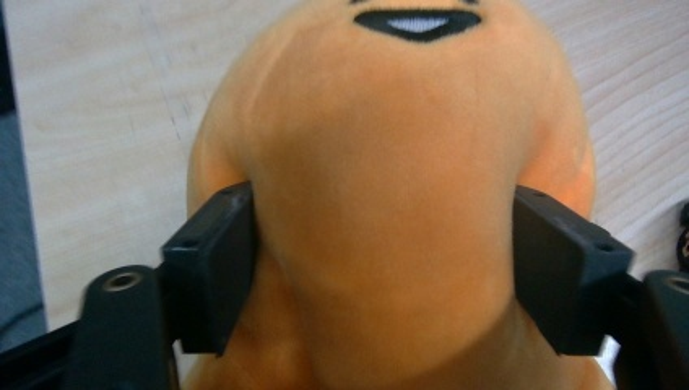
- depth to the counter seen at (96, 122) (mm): 189
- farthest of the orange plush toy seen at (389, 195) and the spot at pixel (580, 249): orange plush toy seen at (389, 195)
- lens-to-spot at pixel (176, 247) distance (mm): 67
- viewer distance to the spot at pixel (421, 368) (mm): 86
